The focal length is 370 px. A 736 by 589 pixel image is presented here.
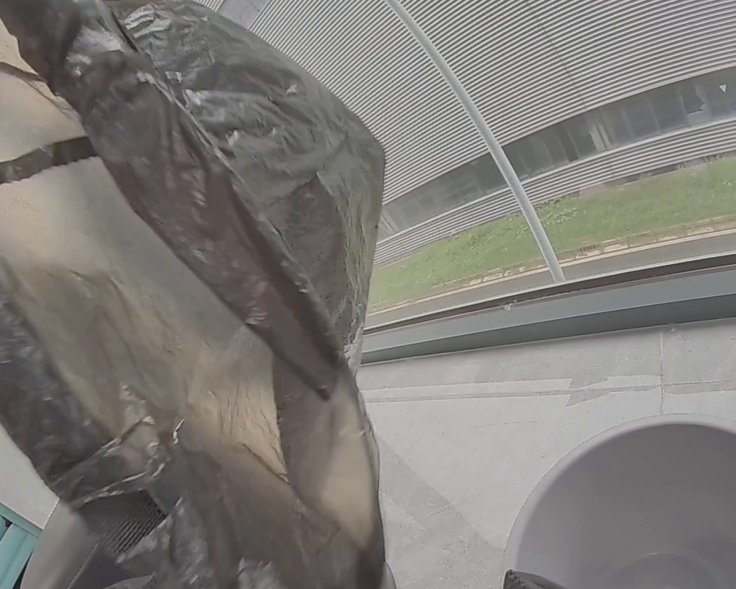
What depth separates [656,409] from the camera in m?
0.448

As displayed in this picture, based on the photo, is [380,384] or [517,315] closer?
[517,315]

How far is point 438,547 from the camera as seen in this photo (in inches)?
18.90

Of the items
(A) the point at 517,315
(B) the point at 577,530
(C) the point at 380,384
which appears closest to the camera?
(B) the point at 577,530

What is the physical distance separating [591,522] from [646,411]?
27.8 centimetres

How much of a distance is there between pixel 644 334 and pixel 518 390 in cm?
23.9

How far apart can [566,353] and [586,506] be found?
41.8cm

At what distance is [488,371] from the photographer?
28.55 inches

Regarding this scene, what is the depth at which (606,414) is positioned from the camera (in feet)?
1.624

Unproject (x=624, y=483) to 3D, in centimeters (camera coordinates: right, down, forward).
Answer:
(22.5, 14.5, 25.9)

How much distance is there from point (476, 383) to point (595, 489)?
0.462m

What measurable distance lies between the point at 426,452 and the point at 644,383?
0.392m

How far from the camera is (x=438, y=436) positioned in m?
0.671

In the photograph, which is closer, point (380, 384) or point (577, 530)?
point (577, 530)

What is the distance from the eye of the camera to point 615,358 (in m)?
0.560

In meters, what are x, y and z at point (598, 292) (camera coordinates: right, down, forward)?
(0.414, -0.021, 0.634)

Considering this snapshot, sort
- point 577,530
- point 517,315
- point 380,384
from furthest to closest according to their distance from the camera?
point 380,384, point 517,315, point 577,530

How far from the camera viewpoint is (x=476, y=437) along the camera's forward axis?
61.4 centimetres

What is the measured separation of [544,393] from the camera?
59.8 centimetres

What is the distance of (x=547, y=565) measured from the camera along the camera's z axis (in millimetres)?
236

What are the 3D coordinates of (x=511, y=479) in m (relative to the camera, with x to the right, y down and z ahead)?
(0.228, 0.270, 0.509)

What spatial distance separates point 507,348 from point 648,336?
27.3 centimetres
